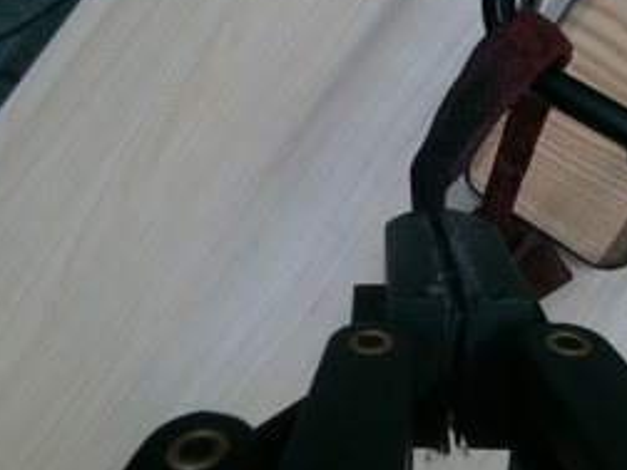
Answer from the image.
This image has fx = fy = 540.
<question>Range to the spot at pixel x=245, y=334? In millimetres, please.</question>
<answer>325 millimetres.</answer>
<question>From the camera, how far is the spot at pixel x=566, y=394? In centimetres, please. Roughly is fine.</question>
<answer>6 centimetres.</answer>
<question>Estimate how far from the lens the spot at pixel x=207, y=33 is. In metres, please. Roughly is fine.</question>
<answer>0.35 metres.</answer>
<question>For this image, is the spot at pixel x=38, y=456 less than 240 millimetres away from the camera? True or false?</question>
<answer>False.</answer>
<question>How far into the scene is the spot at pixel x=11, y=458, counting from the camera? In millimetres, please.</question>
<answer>362 millimetres.</answer>
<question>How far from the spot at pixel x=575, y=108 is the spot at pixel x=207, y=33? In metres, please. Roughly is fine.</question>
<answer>0.30 metres.</answer>
